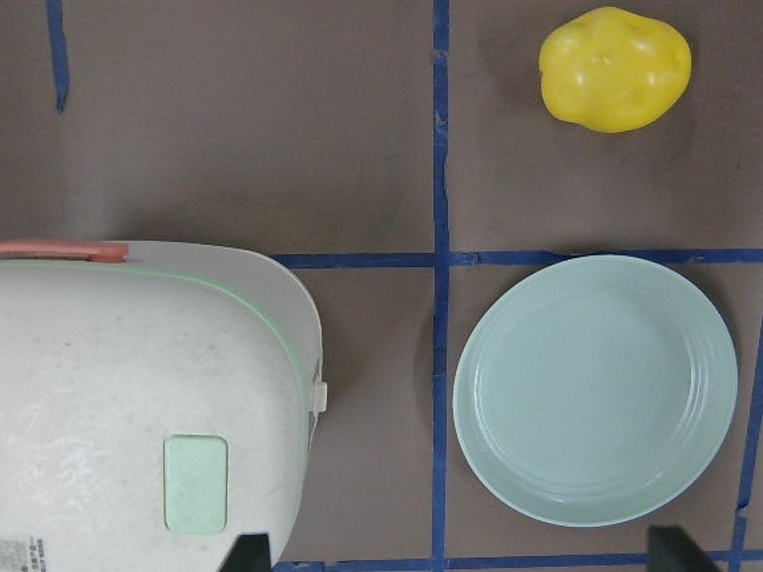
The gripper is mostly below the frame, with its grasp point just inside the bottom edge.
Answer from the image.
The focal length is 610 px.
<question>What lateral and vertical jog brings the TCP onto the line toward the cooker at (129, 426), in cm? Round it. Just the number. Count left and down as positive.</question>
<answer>+13, -1</answer>
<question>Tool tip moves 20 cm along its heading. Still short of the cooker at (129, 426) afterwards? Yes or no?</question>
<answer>No</answer>
